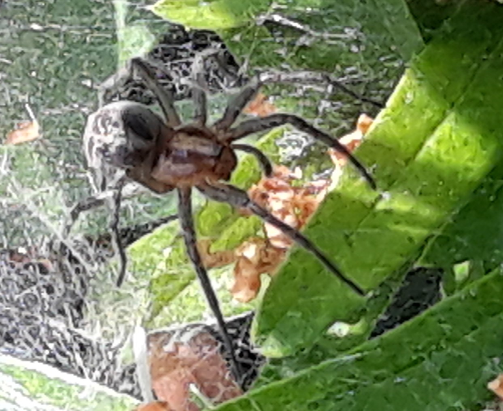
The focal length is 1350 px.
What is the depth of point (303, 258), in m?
0.099
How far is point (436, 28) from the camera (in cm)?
9.7
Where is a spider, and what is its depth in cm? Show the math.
Position in the image: (193, 163)
Edges: (107, 105), (361, 289)
Span in pixels = √((361 − 107)² + (289 − 105)²) = 314 px
Physical span ≈ 2.6 cm
Depth = focal length × physical span / span in pixels = 1350 × 2.6 / 314 = 11.2 cm
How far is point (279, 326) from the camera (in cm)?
9.8
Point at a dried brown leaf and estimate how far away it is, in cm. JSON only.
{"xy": [24, 132], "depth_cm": 11.7}
